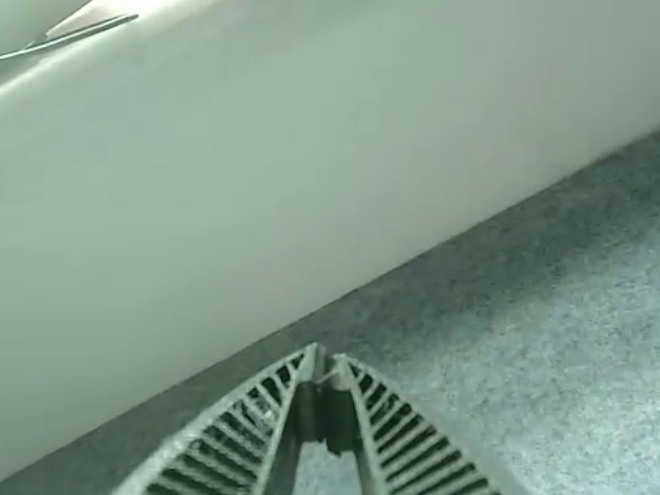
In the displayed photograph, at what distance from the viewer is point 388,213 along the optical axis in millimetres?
496

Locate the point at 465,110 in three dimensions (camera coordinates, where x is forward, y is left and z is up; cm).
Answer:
(45.0, -10.5, 10.6)

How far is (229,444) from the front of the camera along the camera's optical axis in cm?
9.4

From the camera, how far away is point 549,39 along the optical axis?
42.6cm

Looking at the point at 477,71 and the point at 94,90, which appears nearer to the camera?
the point at 94,90

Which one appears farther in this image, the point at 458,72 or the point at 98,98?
the point at 458,72

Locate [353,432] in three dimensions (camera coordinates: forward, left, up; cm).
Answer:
(10.7, -0.4, -3.4)

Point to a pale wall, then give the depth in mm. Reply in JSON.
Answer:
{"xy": [333, 129], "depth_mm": 436}

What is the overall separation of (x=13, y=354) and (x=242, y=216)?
0.734 feet

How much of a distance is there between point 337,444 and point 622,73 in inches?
17.77

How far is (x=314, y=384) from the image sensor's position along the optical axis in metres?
0.11

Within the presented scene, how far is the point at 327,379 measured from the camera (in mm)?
113

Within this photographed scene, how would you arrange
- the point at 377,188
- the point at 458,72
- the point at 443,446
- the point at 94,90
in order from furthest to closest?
1. the point at 377,188
2. the point at 458,72
3. the point at 94,90
4. the point at 443,446

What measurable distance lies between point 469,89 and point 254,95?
0.528ft

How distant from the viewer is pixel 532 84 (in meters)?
0.45

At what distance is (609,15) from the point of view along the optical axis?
16.69 inches

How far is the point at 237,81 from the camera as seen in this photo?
0.40 meters

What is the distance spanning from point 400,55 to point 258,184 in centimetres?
14.2
